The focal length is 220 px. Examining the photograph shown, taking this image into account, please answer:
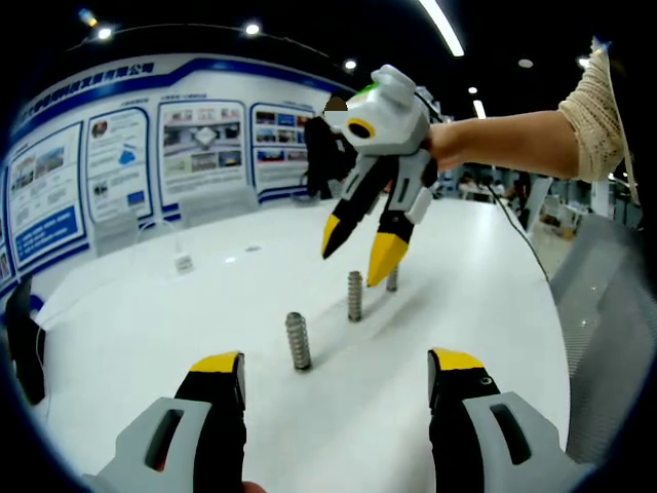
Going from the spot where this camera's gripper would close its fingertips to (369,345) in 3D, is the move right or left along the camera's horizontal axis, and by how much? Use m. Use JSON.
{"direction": "right", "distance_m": 0.032}

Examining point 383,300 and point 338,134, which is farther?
point 338,134

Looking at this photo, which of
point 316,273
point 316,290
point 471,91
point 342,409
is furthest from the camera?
point 471,91

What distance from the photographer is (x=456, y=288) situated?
28.0cm

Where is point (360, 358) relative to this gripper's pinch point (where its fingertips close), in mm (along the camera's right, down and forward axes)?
(22, 38, 63)

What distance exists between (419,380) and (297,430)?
0.104 metres

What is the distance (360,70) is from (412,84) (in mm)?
3820

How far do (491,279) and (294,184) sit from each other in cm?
245.0

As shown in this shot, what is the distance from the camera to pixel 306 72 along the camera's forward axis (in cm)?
211.4

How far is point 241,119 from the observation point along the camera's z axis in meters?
1.794

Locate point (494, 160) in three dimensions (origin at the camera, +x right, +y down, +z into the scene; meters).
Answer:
(0.178, -0.100, 0.175)

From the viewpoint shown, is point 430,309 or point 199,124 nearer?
point 430,309

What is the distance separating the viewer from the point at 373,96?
15.0 cm

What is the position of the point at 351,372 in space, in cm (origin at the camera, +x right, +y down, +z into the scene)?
(1.6, 10.2, 16.4)

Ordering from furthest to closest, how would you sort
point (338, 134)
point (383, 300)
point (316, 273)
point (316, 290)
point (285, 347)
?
point (338, 134)
point (316, 273)
point (316, 290)
point (383, 300)
point (285, 347)

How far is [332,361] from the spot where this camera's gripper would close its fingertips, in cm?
7.4

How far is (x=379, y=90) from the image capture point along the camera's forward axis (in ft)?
0.485

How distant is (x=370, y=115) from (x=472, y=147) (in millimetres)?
121

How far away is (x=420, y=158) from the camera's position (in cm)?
17.4

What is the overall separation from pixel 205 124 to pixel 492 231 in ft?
7.484

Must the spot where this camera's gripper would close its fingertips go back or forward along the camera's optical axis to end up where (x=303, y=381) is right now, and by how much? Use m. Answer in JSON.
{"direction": "forward", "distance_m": 0.040}

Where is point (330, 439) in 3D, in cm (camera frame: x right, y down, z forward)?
(-0.1, 12.4, 10.5)

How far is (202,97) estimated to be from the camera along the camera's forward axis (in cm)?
141.4

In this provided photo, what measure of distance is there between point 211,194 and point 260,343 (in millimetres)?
1001

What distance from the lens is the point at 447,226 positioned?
63.3 centimetres

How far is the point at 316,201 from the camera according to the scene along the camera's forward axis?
1.120 meters

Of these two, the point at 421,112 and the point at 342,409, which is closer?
the point at 342,409
